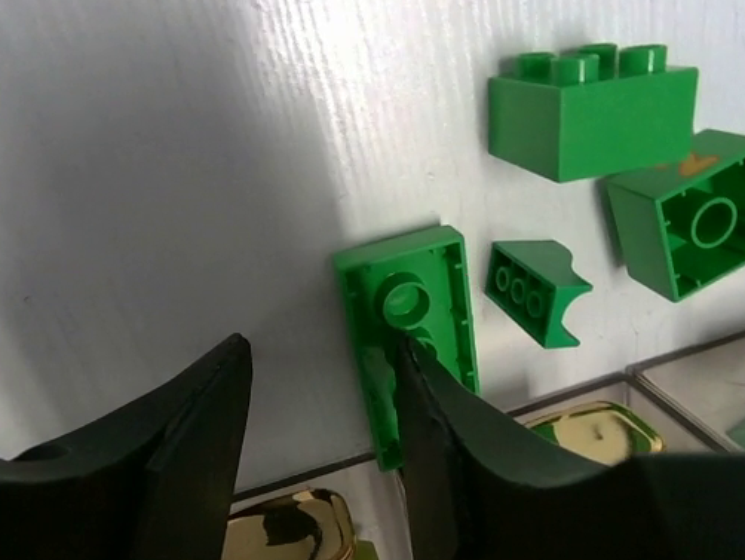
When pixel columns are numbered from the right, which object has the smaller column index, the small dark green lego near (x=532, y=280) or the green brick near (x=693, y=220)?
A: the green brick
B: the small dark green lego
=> A
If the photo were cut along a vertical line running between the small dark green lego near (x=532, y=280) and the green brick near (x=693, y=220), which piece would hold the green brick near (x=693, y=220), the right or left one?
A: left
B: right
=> B
